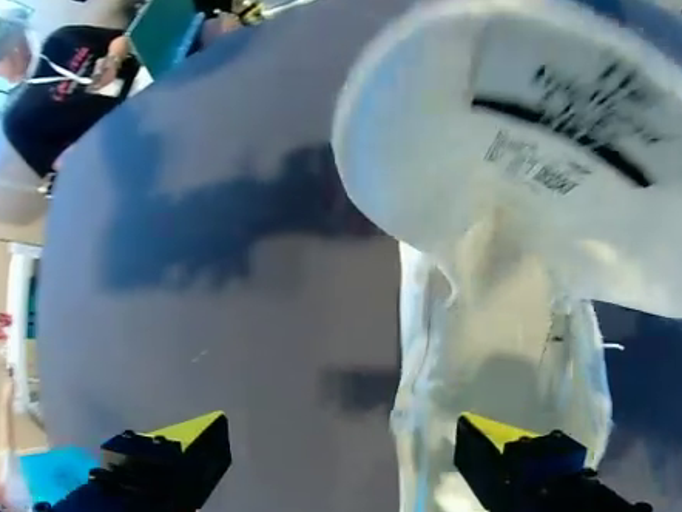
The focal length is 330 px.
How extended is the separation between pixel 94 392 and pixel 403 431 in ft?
1.46

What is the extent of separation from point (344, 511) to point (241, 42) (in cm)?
49.5

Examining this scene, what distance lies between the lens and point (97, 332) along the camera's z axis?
0.35 m

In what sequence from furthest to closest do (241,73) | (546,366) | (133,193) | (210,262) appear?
1. (133,193)
2. (241,73)
3. (210,262)
4. (546,366)

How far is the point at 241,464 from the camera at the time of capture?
0.742 ft

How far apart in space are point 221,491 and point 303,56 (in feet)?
1.39

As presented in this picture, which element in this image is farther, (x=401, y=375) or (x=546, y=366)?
(x=401, y=375)

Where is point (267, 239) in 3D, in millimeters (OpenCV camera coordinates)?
(-57, -13, 251)

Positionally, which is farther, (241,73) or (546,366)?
(241,73)

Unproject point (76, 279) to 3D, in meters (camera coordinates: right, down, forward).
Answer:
(-0.444, 0.024, 0.414)

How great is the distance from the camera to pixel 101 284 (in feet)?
1.20

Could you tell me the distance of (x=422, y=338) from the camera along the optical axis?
18.1 cm

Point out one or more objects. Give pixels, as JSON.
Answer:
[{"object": "tongue", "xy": [548, 133]}]

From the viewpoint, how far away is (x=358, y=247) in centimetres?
21.9

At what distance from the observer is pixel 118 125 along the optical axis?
44.3 cm

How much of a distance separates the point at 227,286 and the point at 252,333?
0.05m

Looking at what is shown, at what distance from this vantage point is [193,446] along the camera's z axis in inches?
2.84

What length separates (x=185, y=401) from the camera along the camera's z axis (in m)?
0.26
